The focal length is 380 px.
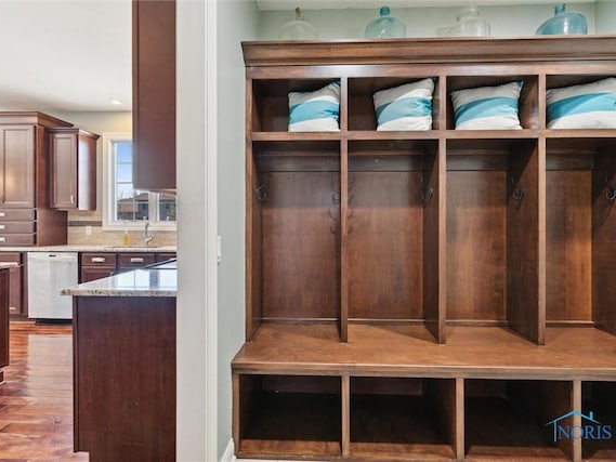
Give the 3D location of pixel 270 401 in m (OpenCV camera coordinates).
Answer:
(-0.21, 0.95, 2.09)

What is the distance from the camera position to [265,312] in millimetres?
2227

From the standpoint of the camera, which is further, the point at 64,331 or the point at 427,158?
the point at 64,331

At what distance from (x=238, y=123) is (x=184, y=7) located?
519 millimetres

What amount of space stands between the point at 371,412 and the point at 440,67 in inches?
70.5

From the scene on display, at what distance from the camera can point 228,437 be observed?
5.26 feet

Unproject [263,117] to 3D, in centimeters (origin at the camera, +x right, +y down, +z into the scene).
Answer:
(-26, -67, 222)

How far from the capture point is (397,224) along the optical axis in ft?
7.16

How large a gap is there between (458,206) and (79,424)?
220 cm

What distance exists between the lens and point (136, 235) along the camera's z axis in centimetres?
511

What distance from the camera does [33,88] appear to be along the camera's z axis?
4.44 metres

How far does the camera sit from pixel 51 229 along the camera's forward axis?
16.2ft

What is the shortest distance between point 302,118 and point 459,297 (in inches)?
52.9

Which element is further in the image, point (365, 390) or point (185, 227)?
point (365, 390)

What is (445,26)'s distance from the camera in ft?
7.05

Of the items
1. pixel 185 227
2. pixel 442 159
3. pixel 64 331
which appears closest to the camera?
pixel 185 227

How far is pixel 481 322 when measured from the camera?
2131 millimetres

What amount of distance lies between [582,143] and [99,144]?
5400 mm

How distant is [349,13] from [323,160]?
89cm

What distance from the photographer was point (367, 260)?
2205mm

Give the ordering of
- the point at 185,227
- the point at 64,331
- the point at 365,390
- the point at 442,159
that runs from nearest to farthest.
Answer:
the point at 185,227 → the point at 442,159 → the point at 365,390 → the point at 64,331

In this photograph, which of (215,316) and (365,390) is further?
(365,390)

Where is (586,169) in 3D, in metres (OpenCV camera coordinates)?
(1.57, -0.35, 2.07)
